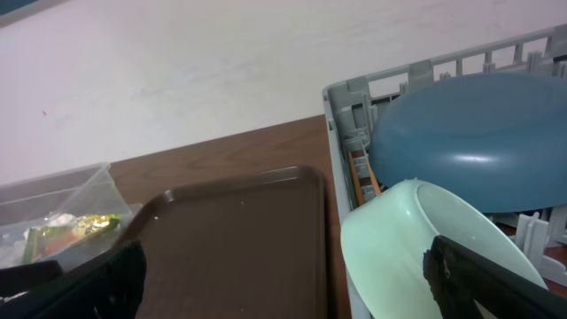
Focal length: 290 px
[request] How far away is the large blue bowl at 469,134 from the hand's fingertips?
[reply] around 8.5 in
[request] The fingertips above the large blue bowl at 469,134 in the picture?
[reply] no
